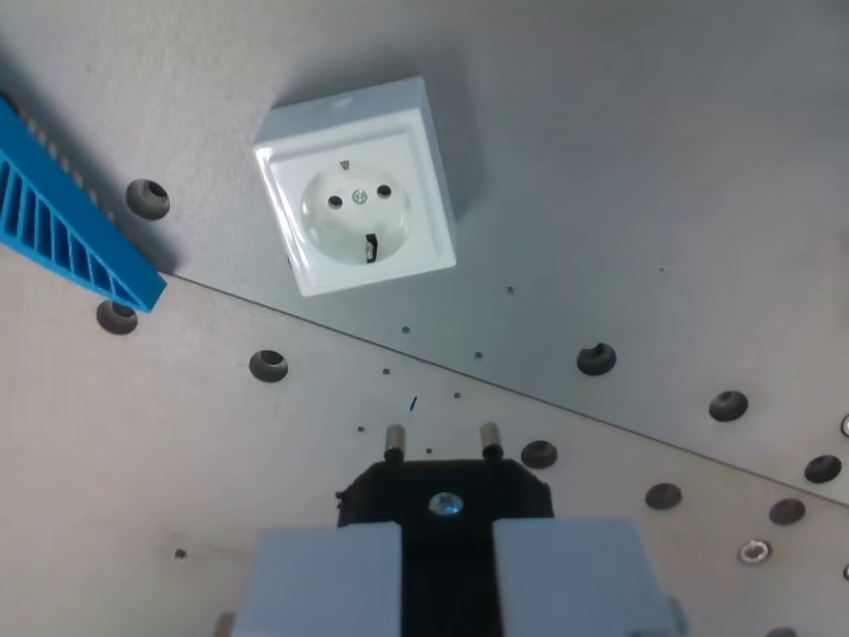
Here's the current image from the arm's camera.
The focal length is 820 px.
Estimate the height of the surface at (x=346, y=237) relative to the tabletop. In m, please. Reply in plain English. Its height is 0.037 metres.
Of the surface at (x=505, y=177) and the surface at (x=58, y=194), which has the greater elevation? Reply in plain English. The surface at (x=58, y=194) is higher.
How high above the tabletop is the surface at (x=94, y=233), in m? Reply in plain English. Its height is 0.023 metres.
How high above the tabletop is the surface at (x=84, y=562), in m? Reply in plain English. Its height is 0.000 metres.
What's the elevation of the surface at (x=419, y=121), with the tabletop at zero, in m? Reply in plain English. Its height is 0.047 metres.
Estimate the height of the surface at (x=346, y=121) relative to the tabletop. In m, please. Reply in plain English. It's 0.043 metres up.
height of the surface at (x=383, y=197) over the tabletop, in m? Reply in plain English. Its height is 0.033 metres.
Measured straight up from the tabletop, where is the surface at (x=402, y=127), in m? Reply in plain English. Its height is 0.048 metres.
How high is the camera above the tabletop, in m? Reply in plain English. It's 0.321 metres up.
